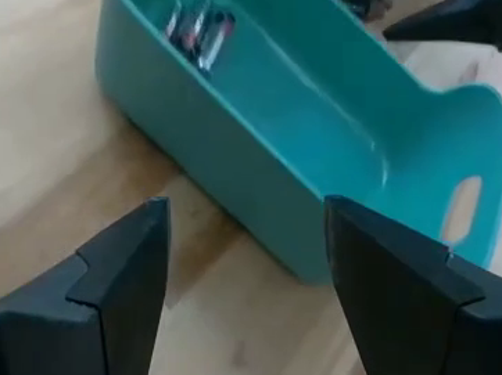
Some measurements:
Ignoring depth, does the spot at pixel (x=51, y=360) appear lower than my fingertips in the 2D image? Yes.
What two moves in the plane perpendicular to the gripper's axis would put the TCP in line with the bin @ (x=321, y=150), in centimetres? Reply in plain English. It's 5.7 centimeters right and 4.6 centimeters down in the gripper's frame.
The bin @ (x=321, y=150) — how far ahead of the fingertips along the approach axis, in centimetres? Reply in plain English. Still 16.5 centimeters.
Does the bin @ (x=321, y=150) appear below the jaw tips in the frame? No.
